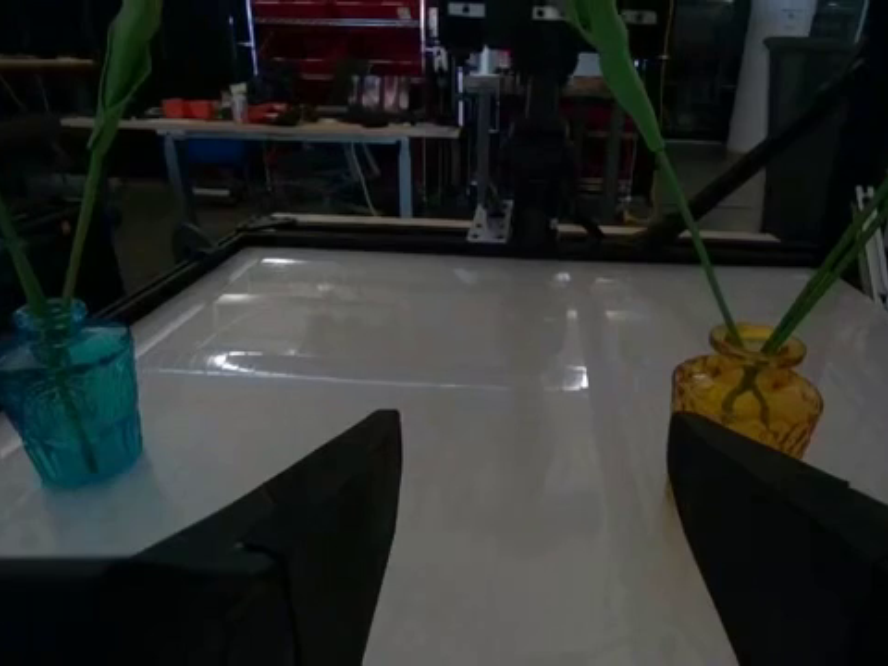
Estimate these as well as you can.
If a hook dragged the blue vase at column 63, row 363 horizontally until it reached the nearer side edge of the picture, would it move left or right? left
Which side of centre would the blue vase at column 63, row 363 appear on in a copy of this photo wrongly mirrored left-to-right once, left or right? right
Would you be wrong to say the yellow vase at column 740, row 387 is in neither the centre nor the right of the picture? yes
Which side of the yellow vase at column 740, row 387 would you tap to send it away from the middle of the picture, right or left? left
